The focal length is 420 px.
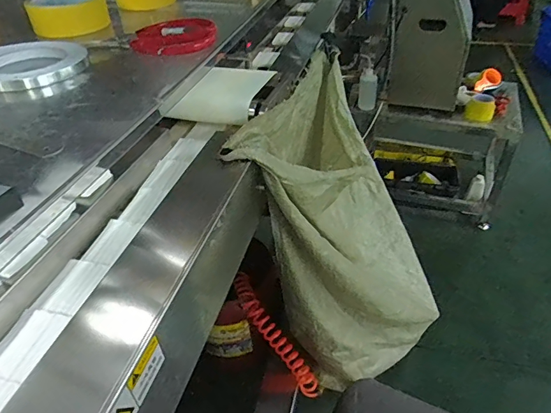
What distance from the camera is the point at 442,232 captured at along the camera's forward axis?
189.7 centimetres

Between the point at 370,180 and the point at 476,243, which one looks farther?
the point at 476,243

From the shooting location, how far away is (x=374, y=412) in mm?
767

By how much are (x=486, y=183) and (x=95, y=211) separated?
1.639 metres

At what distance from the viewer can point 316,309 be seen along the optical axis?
100.5cm

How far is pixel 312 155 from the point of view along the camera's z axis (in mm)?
1191

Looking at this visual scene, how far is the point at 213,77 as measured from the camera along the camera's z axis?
938 millimetres

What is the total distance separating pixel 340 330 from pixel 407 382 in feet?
1.313

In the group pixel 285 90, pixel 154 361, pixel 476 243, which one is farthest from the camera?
pixel 476 243

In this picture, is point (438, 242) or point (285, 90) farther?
point (438, 242)

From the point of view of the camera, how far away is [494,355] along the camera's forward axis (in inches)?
51.52

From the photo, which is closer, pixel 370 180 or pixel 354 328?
pixel 354 328

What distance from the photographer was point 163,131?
876mm

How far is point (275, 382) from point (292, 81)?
91.9 cm

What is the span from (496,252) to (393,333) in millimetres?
899

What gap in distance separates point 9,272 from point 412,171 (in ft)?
5.505

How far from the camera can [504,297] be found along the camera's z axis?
142.9 centimetres

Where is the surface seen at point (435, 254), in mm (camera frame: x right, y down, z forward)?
(726, 219, 1924)

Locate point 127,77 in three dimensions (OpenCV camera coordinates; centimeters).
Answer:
(-15.0, -13.0, 42.7)

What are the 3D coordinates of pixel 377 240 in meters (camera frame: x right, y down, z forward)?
(0.316, 0.106, 1.316)

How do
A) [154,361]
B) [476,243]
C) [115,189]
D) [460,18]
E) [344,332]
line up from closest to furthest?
[154,361] < [115,189] < [344,332] < [460,18] < [476,243]

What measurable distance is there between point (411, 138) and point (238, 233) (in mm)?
1465

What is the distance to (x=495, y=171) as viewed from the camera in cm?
175.8
